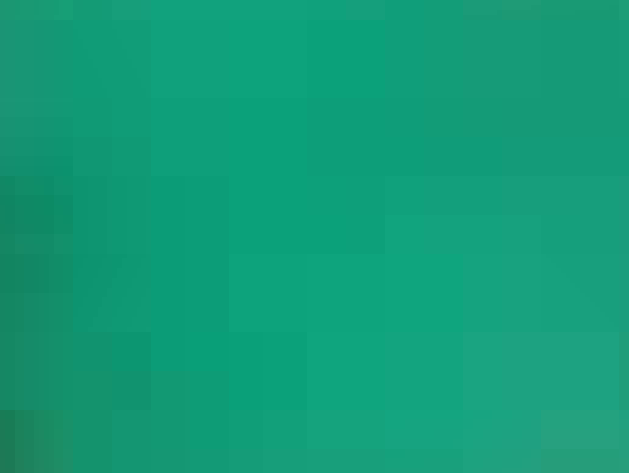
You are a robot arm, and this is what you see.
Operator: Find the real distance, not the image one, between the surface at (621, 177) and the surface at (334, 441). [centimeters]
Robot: 14.5 centimeters
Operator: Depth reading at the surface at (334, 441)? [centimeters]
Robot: 30.2 centimeters
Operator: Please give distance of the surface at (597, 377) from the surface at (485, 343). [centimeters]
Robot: 5.3 centimeters
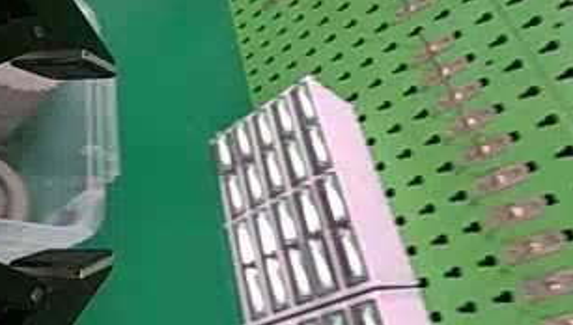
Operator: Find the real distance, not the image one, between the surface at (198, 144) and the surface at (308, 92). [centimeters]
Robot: 21.9 centimeters
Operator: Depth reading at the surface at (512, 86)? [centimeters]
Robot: 59.3 centimeters
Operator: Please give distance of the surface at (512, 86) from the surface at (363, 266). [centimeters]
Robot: 35.1 centimeters
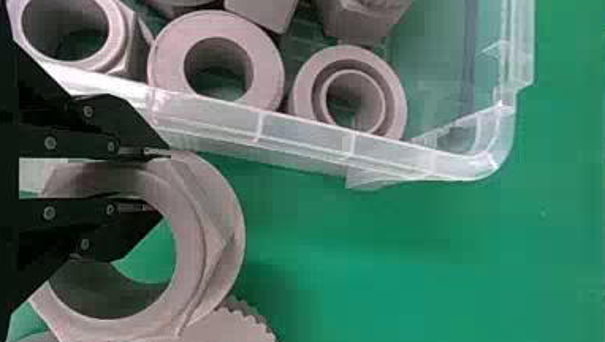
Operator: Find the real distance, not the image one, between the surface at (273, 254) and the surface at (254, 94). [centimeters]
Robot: 13.7 centimeters
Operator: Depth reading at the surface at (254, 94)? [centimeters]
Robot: 25.3 centimeters
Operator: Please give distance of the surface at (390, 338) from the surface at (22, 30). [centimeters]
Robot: 37.3 centimeters
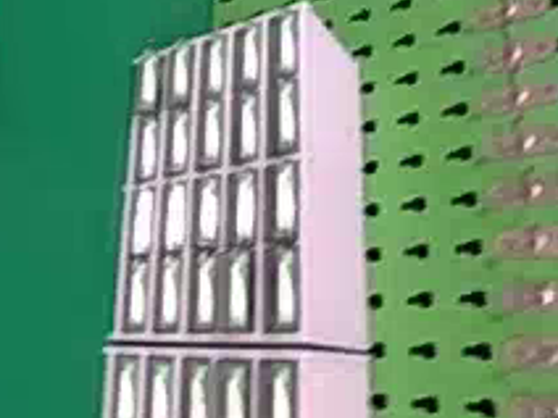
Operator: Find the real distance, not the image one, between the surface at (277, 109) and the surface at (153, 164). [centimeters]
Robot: 15.2 centimeters
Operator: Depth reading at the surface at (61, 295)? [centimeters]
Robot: 52.8 centimeters
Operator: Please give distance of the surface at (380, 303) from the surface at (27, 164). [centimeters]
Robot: 38.4 centimeters
